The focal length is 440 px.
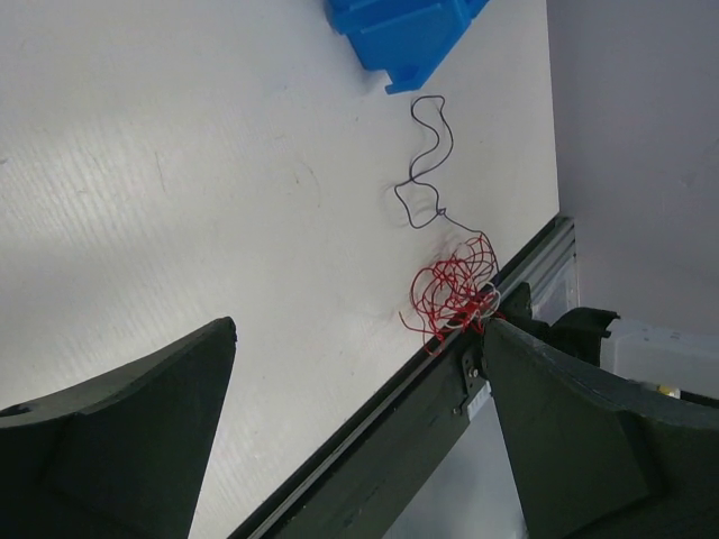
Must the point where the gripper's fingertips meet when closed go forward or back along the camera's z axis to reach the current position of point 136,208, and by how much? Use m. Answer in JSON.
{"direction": "forward", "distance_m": 0.116}

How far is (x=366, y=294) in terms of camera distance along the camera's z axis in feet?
1.397

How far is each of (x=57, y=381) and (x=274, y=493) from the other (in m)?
0.205

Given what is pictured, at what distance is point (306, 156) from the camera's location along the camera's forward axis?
0.351 metres

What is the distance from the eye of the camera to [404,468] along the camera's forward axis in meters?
0.504

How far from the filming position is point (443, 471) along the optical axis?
570 millimetres

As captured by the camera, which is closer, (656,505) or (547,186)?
(656,505)

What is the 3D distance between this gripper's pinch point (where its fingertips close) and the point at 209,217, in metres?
0.191

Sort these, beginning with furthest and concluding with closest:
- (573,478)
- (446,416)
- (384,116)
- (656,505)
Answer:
(446,416) > (384,116) > (573,478) > (656,505)

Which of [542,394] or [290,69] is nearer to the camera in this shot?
[542,394]

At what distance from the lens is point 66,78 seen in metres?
0.232

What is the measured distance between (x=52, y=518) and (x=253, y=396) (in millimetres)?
290

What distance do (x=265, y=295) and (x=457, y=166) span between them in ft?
0.933

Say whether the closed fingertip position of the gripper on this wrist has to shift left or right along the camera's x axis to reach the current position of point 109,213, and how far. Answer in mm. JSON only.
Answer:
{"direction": "left", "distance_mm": 146}

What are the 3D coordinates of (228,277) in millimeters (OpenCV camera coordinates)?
(-96, 1, 317)

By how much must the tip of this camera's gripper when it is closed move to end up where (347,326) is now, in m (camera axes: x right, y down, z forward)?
(-0.012, 0.029, 0.263)

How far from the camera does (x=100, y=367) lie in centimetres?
26.3

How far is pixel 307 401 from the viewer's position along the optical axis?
388 millimetres

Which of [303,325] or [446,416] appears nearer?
[303,325]

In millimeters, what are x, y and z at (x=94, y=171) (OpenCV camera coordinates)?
(-152, -59, 247)

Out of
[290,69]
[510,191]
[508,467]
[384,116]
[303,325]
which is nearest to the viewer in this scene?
[290,69]

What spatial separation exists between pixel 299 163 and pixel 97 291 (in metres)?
0.171

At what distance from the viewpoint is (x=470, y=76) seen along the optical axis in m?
0.500

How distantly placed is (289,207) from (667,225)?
0.649 metres

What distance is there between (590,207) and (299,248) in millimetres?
610

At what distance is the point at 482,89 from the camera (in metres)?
0.523

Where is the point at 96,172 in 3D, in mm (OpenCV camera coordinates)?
(-151, -59, 248)
